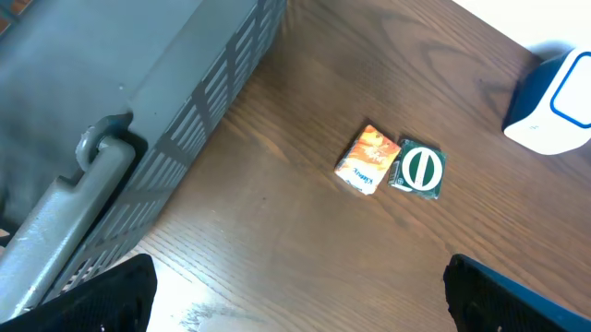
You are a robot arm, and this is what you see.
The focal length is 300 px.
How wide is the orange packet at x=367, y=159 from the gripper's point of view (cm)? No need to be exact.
The breadth of the orange packet at x=367, y=159 is about 5 cm.
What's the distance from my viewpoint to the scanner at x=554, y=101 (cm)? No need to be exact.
Looking through the camera, the scanner at x=554, y=101 is about 39 cm away.
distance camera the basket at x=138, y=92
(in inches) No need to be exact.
In this image, the depth of the basket at x=138, y=92 is roughly 7 in.
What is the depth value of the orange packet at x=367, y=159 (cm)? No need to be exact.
In this image, the depth of the orange packet at x=367, y=159 is roughly 37 cm.
